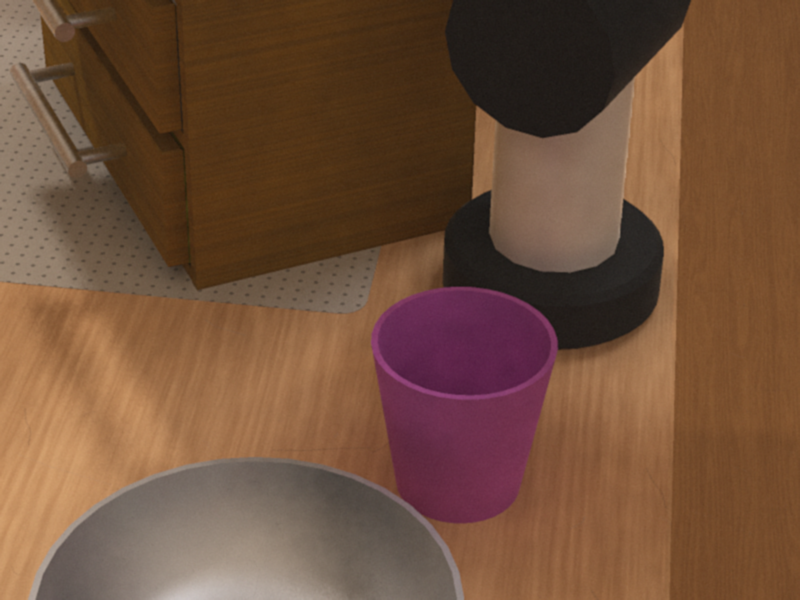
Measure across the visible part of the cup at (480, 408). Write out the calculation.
Physical size: about 7.5 cm
Opposite edges: (378, 381), (536, 424)
Apparent size = sqrt((536 - 378)^2 + (424 - 381)^2) = 164 px
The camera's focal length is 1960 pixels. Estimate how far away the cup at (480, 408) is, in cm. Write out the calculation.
Depth = focal length * physical size / apparent size = 1960 * 7.5 / 164 = 89.6 cm
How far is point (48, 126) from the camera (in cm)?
110.1
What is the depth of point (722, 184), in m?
2.344
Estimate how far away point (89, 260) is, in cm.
108.3
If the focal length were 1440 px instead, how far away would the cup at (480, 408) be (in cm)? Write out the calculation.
Depth = focal length * physical size / apparent size = 1440 * 7.5 / 164 = 65.9 cm
